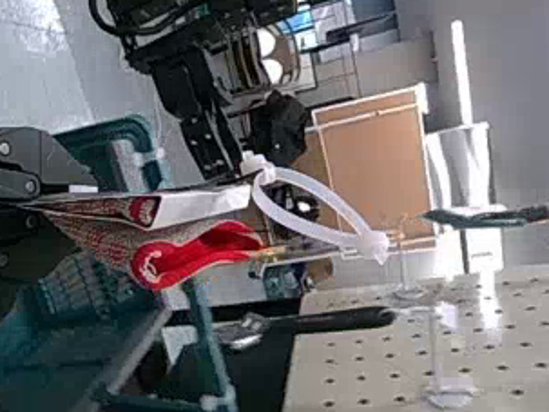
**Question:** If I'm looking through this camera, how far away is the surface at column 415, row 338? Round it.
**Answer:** approx. 0.40m

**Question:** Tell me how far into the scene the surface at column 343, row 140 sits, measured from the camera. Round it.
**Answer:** approx. 3.52m

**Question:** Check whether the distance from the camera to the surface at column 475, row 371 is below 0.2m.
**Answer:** no

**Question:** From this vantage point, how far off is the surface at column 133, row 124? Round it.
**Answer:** approx. 0.20m

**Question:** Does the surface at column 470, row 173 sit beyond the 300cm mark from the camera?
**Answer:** yes

